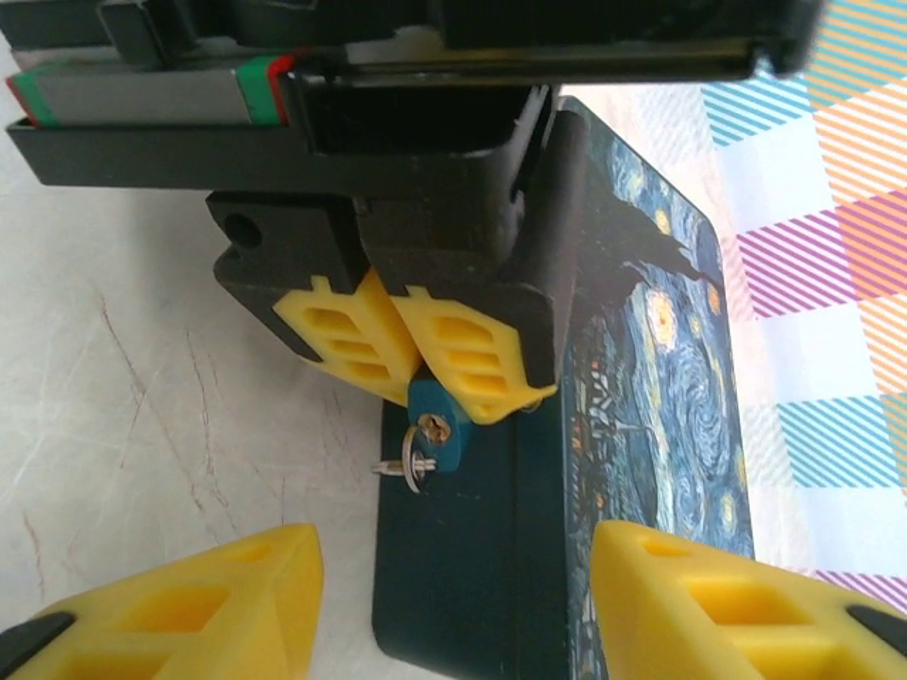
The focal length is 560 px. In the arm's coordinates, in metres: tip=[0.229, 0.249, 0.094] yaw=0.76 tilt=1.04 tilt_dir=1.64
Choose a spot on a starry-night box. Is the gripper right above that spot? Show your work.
Starry-night box: pixel (652, 354)
Where the gripper would land: (225, 532)
Error right in the image ≈ 0.099 m
Error up in the image ≈ 0.052 m
Image right, in the arm's axes = (cos(yaw), sin(yaw)) = (cos(0.76), sin(0.76)) = (0.725, 0.689)
Image up, in the arm's axes = (-sin(yaw), cos(yaw)) = (-0.689, 0.725)
Move = error right × image right + error up × image up = 0.099 × (0.725, 0.689) + 0.052 × (-0.689, 0.725) = (0.036, 0.106) m
New position = tip + move = (0.229, 0.249) + (0.036, 0.106) = (0.265, 0.355) m
Length of the move = √(0.036² + 0.106²) = 0.112 m
Lined up (within 0.02 m)? 0.112 ≥ 0.02, so no
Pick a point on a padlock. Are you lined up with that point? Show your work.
Padlock: pixel (448, 442)
Where the gripper would land: (225, 532)
Error right in the image ≈ 0.020 m
Error up in the image ≈ 0.021 m
Image right, in the arm's axes = (cos(yaw), sin(yaw)) = (cos(0.76), sin(0.76)) = (0.725, 0.689)
Image up, in the arm's axes = (-sin(yaw), cos(yaw)) = (-0.689, 0.725)
Move = error right × image right + error up × image up = 0.020 × (0.725, 0.689) + 0.021 × (-0.689, 0.725) = (0.000, 0.029) m
New position = tip + move = (0.229, 0.249) + (0.000, 0.029) = (0.229, 0.278) m
Length of the move = √(0.000² + 0.029²) = 0.029 m
Lined up (within 0.02 m)? 0.029 ≥ 0.02, so no
